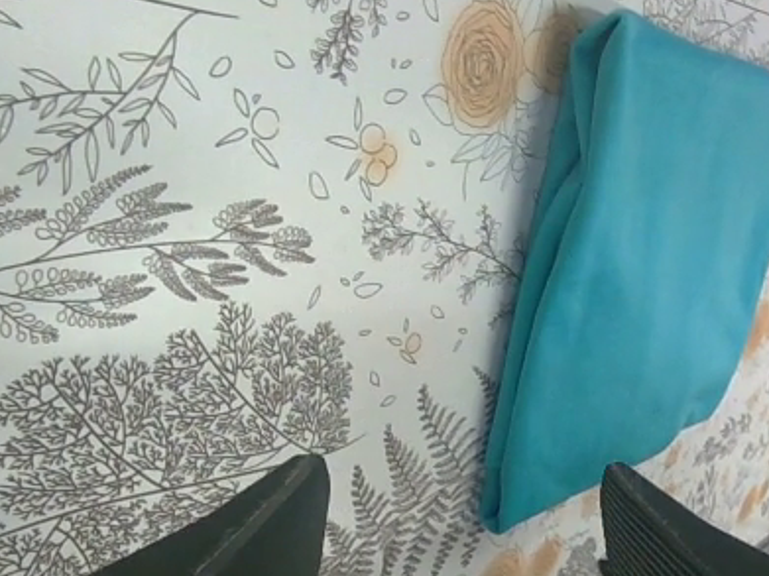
Operator: Which way is the cloth at (679, 138), left or right of the gripper jaws?
Robot: Right
Operator: Please tell me the depth of the cloth at (679, 138) as seen from the camera.
Robot: About 0.307 m
